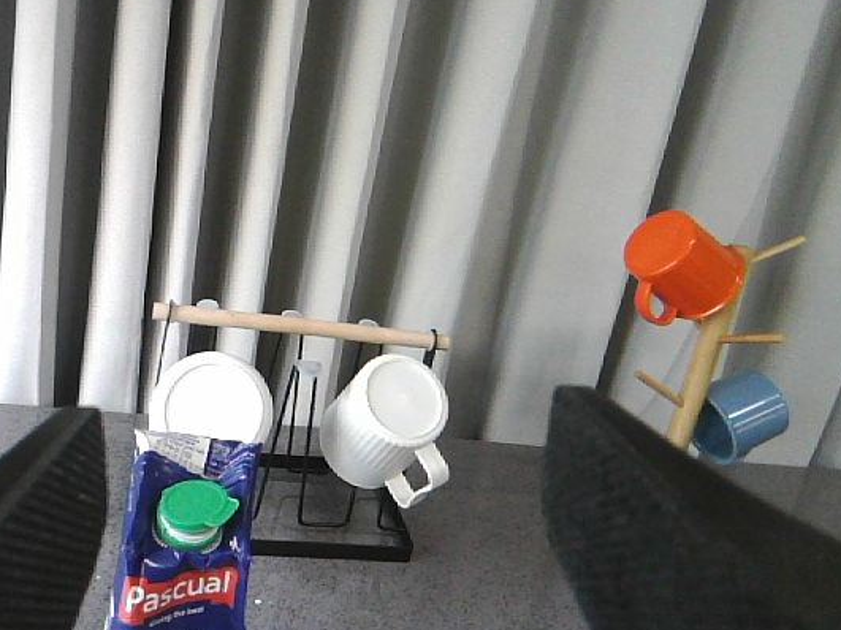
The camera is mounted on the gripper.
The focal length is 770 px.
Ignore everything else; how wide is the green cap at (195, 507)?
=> About 1.3 in
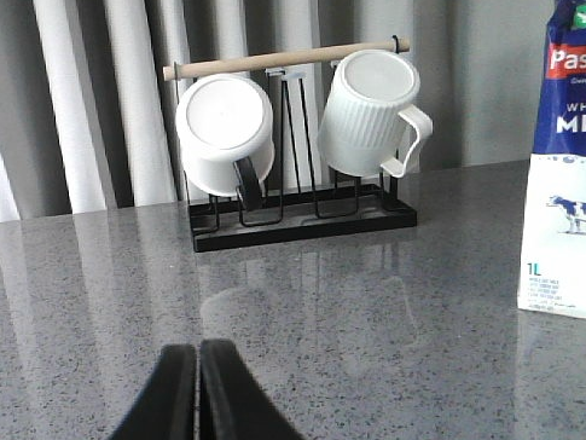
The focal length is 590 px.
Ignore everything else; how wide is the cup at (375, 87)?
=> About 4.0 in
